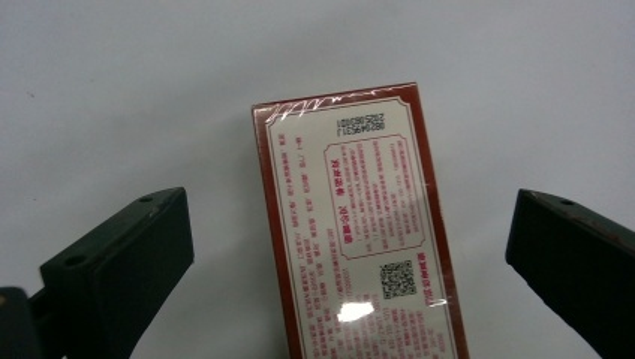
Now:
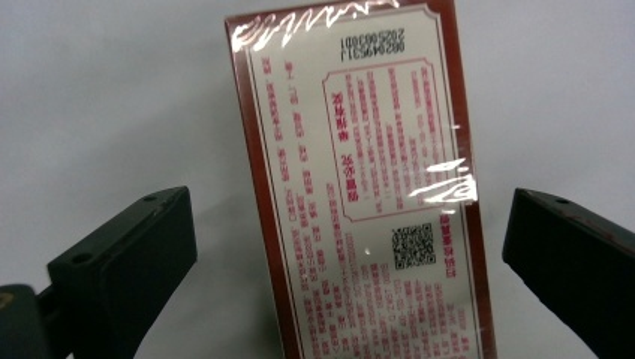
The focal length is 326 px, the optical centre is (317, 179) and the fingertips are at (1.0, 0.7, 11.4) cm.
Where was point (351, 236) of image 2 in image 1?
[348, 271]
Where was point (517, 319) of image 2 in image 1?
[494, 350]
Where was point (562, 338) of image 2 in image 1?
out of view
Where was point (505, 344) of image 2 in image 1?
out of view
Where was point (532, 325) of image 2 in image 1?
[508, 356]
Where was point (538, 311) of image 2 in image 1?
[512, 343]
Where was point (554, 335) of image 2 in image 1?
out of view
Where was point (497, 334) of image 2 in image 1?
out of view
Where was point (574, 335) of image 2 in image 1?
out of view
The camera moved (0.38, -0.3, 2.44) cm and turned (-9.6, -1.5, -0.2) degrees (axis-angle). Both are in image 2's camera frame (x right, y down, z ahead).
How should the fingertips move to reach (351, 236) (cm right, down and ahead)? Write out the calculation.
Match in image 1: (348, 271)
Lens distortion: small
Without the rotation = (348, 271) rotated by (9.6, 1.5, 0.2) degrees = (355, 214)
Disparity in y = 214 − 236 = -22 px
Pixels from centre = 214 − 179 = 35 px
Depth = (focal length × move down − pixels from centre × move ahead) ÷ disparity = (326 × (-0.3) − 35 × 2.44) ÷ (-22) = (-97.8 − 85.4) ÷ (-22) = -183.2 ÷ (-22) = 8.3 cm
Right of the camera = (x − centre x) × depth ÷ focal length = (351 − 317) × 8.3 ÷ 326 = 0.9 cm
Down from the camera = (y − centre y) × depth ÷ focal length = (236 − 179) × 8.3 ÷ 326 = 1.5 cm
From the fingertips = (right, down, depth) − fingertips = (0.9, 1.5, 8.3) − (1.0, 0.7, 11.4) = (-0.1, 0.8, -3.1) cm
Would the fingertips close on that exact spot? maybe
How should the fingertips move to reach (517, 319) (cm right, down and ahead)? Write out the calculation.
Match in image 1: (494, 350)
Lens distortion: small
Without the rotation = (494, 350) rotated by (9.6, 1.5, 0.2) degrees = (492, 288)
Disparity in y = 288 − 319 = -31 px
Pixels from centre = 288 − 179 = 109 px
Depth = (focal length × move down − pixels from centre × move ahead) ÷ disparity = (326 × (-0.3) − 109 × 2.44) ÷ (-31) = (-97.8 − 265.96) ÷ (-31) = -363.76 ÷ (-31) = 11.7 cm
Right of the camera = (x − centre x) × depth ÷ focal length = (517 − 317) × 11.7 ÷ 326 = 7.2 cm
Down from the camera = (y − centre y) × depth ÷ focal length = (319 − 179) × 11.7 ÷ 326 = 5.0 cm
From the fingertips = (right, down, depth) − fingertips = (7.2, 5.0, 11.7) − (1.0, 0.7, 11.4) = (6.2, 4.3, 0.3) cm
Would the fingertips close on that exact spot? no
